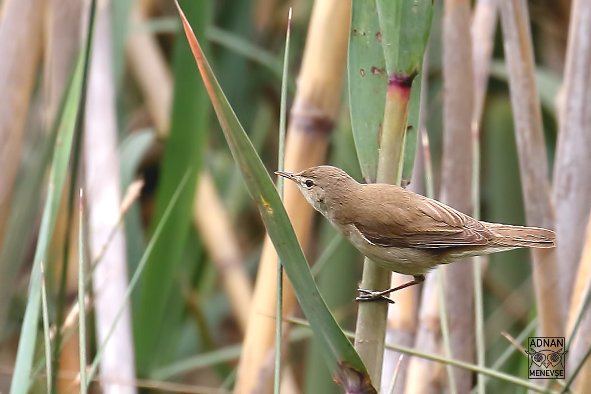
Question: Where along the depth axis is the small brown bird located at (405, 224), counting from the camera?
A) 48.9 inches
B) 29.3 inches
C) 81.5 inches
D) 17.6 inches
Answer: D)

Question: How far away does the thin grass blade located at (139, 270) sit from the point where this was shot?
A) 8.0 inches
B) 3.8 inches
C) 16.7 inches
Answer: C)

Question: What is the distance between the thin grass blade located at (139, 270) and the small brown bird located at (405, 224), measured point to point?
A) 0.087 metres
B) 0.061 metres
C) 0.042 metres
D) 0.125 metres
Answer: D)

